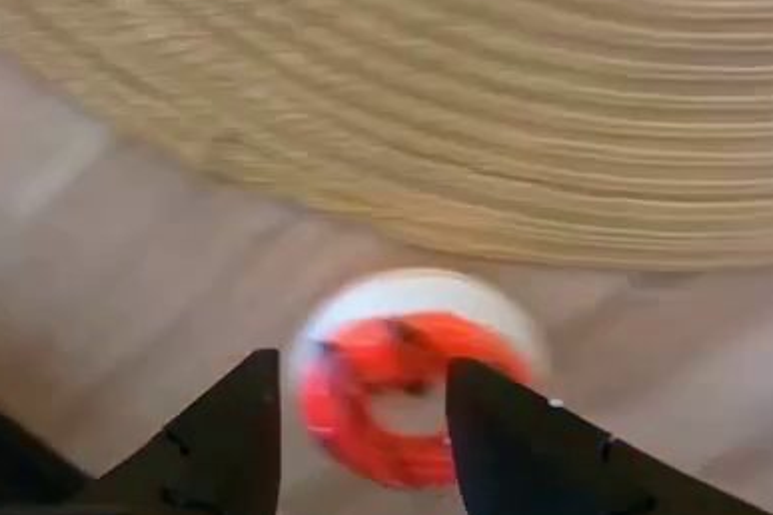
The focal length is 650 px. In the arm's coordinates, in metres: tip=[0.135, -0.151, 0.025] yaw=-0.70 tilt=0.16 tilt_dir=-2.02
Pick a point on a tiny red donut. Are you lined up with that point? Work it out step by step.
Tiny red donut: pixel (384, 354)
Spot straight below the gripper: (356, 295)
Error right in the picture ≈ 0.006 m
Error up in the picture ≈ -0.010 m
Picture right, in the arm's axes = (cos(yaw), sin(yaw)) = (cos(-0.70), sin(-0.70)) = (0.765, -0.644)
Picture up, in the arm's axes = (-sin(yaw), cos(yaw)) = (0.644, 0.765)
Move = error right × picture right + error up × picture up = 0.006 × (0.765, -0.644) + (-0.010) × (0.644, 0.765) = (-0.002, -0.012) m
Goal = tip + move = (0.135, -0.151) + (-0.002, -0.012) = (0.133, -0.163) m
Length of the move = √((-0.002)² + (-0.012)²) = 0.012 m
Lined up (within 0.02 m)? 0.012 < 0.02, so yes
